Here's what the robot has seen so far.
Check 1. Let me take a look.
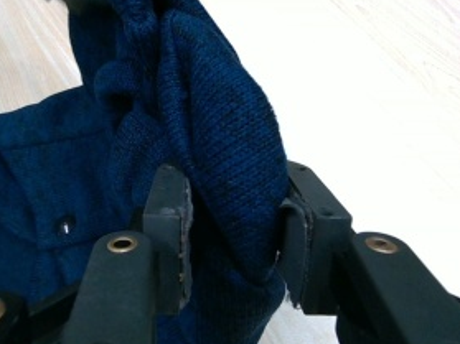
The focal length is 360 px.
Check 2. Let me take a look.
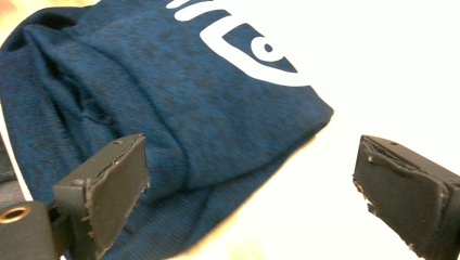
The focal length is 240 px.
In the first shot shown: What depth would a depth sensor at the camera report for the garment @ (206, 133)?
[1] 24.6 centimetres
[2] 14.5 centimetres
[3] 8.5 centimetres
3
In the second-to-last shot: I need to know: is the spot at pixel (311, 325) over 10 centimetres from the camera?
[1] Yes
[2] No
1
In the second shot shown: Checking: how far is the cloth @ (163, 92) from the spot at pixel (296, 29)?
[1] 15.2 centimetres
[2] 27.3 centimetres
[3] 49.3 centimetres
1
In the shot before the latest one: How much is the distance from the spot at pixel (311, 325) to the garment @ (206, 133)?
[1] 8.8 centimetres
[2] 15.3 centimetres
2
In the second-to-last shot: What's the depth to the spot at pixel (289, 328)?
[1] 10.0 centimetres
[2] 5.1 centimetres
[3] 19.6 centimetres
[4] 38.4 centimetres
3
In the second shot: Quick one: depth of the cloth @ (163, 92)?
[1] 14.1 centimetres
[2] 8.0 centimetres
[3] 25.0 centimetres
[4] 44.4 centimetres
1
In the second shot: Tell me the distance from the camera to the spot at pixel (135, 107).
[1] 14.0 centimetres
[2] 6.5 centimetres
1
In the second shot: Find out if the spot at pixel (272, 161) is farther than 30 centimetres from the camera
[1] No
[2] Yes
1
